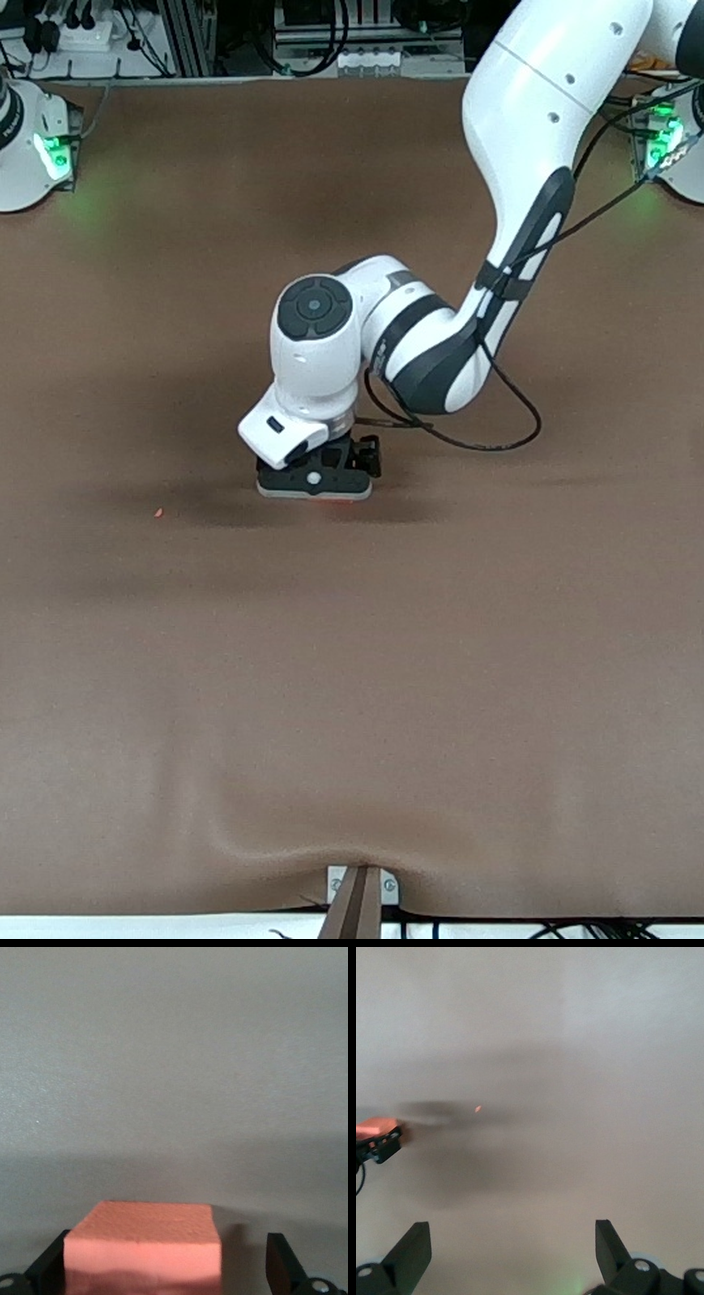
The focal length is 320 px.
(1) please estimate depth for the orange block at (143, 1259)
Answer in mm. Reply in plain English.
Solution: Judging by eye, the orange block at (143, 1259) is 113 millimetres from the camera.
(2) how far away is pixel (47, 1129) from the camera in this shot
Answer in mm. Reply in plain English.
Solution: Pixel (47, 1129) has a depth from the camera of 166 millimetres.
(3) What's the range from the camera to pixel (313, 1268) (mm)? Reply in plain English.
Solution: The distance between the lens and pixel (313, 1268) is 157 millimetres.
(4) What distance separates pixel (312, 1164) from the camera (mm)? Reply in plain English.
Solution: The distance between the lens and pixel (312, 1164) is 158 millimetres.
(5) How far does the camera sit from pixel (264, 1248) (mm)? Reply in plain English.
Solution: From the viewpoint of this photo, pixel (264, 1248) is 159 millimetres away.
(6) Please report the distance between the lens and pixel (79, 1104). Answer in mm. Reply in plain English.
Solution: Judging by eye, pixel (79, 1104) is 165 millimetres from the camera.
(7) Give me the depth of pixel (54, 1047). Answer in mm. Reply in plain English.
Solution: Along the camera's viewing axis, pixel (54, 1047) is 167 millimetres out.
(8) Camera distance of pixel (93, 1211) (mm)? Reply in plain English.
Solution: Pixel (93, 1211) appears at a camera distance of 146 millimetres.
